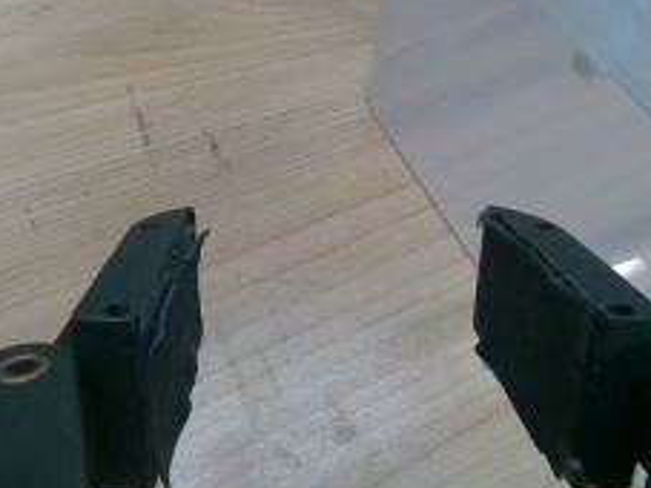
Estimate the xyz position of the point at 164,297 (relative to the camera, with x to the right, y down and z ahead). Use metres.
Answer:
(-0.021, 0.007, 0.080)

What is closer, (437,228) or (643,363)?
(643,363)

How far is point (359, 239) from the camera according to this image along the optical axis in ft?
0.641

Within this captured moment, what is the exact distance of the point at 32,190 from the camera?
19.5cm

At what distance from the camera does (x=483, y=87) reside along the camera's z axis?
16.0cm

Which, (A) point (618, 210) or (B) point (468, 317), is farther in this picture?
(B) point (468, 317)

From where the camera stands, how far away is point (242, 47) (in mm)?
232

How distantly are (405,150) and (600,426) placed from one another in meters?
0.142

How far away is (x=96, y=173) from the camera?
7.89 inches

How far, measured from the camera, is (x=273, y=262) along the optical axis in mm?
189

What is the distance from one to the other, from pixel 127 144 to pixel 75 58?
0.048 m

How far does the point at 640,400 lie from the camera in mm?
75

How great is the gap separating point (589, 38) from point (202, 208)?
12.3 cm

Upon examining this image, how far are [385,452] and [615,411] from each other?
97mm

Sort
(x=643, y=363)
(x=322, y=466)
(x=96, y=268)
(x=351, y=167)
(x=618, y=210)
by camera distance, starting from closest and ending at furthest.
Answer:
1. (x=643, y=363)
2. (x=618, y=210)
3. (x=322, y=466)
4. (x=96, y=268)
5. (x=351, y=167)

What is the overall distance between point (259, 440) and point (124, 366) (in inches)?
4.00

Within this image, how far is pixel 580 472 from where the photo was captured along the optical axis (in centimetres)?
7.9

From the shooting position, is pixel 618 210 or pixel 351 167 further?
pixel 351 167

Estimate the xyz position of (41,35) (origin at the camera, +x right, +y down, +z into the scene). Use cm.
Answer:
(-11.0, -8.0, 22.9)

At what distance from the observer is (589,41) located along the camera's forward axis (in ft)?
0.371

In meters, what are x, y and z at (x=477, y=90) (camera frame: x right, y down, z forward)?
(0.039, -0.040, 0.162)

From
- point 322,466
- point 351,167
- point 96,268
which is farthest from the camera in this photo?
point 351,167

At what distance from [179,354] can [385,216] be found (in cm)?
12.3
